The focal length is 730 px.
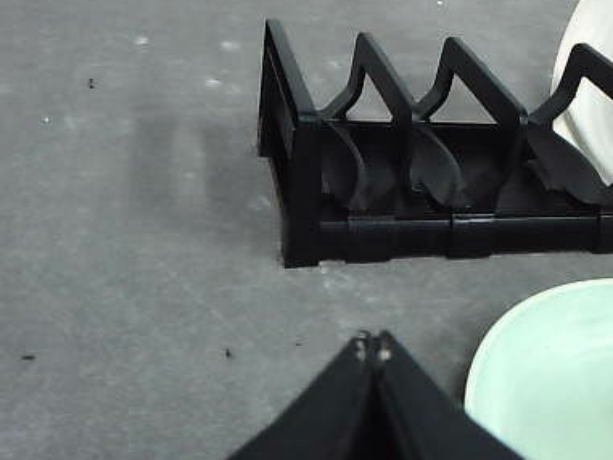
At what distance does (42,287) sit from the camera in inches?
12.58

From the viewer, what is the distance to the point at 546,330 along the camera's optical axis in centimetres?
30.0

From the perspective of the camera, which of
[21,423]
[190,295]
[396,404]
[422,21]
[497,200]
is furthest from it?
[422,21]

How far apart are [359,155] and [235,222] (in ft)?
0.240

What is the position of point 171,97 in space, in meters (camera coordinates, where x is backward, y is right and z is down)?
(-0.479, -0.087, -0.086)

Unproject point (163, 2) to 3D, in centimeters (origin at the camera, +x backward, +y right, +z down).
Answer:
(-62.2, -11.9, -19.1)

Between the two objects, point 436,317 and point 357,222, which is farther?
point 357,222

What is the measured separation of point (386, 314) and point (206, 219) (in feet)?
0.350

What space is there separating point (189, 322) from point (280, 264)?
56 mm

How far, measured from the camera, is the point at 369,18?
2.145 ft

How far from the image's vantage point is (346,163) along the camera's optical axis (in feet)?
1.252

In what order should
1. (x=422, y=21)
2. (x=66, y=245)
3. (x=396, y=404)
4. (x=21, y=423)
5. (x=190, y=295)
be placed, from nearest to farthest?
1. (x=396, y=404)
2. (x=21, y=423)
3. (x=190, y=295)
4. (x=66, y=245)
5. (x=422, y=21)

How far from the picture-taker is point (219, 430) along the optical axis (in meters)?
0.265

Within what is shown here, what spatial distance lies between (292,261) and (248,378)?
0.241 ft

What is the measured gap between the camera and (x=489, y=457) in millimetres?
85

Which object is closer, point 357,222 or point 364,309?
point 364,309

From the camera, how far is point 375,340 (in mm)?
124

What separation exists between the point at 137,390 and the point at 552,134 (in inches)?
11.37

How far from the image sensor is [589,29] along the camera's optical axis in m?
0.450

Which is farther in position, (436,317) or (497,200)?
(497,200)

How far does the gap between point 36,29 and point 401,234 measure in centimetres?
34.2

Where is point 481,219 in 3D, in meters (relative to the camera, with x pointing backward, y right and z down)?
(-0.358, 0.087, -0.005)

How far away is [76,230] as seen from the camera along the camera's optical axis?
354 millimetres
